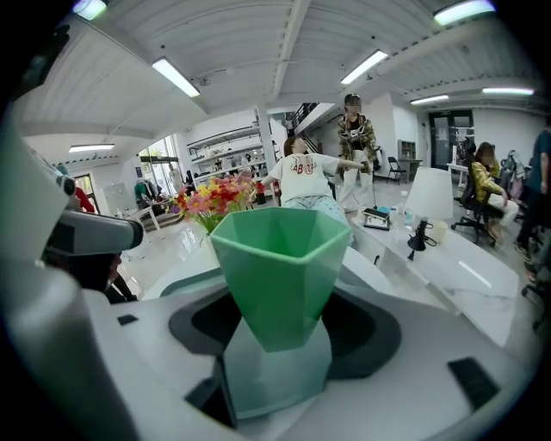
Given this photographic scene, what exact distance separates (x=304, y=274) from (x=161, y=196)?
605.3 centimetres

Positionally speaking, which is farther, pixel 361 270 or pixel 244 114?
pixel 244 114

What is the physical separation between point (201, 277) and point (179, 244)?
239.8 centimetres

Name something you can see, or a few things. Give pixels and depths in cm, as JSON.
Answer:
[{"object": "green cup", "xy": [277, 274], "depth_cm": 4.3}]

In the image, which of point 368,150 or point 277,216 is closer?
point 277,216

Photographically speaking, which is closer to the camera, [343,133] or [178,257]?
[343,133]

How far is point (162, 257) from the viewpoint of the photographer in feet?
5.406

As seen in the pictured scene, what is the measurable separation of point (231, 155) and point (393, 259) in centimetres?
356.1

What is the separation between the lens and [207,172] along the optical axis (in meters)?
2.971

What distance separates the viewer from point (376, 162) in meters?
3.315

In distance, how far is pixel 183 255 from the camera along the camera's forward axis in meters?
1.646

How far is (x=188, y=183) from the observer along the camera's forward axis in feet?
12.579

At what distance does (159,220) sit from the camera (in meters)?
3.064

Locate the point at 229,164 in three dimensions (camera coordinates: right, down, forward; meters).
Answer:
(-1.252, -1.376, 2.956)

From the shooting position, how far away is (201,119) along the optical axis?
2.716m

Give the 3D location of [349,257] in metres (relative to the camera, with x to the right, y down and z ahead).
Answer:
(0.128, 0.069, 0.218)

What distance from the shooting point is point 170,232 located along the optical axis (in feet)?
8.292

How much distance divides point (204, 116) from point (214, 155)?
4.328 feet
